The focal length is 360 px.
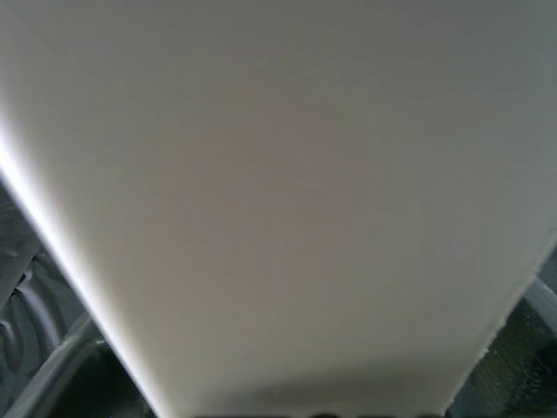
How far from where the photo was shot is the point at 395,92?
0.038 meters

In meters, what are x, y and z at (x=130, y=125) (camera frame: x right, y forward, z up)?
(-0.017, 0.040, 0.010)

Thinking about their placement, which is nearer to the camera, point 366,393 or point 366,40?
point 366,40

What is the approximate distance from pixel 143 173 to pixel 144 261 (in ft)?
0.045

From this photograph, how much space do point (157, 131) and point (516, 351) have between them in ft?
0.215

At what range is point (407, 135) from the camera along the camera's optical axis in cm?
4.1

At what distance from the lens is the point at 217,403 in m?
0.062

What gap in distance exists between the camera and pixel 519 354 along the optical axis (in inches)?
2.32

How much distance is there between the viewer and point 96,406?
60mm

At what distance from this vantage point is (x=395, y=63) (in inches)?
1.42

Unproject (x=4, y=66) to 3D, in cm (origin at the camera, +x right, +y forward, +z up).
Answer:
(-2.9, 3.6, 1.5)

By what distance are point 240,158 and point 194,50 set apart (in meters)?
0.012

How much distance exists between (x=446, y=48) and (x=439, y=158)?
0.012 meters

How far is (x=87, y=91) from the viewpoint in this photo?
3.8cm

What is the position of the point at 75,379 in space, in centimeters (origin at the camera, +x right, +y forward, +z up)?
(-3.3, 5.6, -2.7)

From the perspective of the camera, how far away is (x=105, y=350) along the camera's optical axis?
0.060 metres

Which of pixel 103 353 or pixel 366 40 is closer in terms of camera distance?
pixel 366 40

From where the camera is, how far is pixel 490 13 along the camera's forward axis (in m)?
0.034
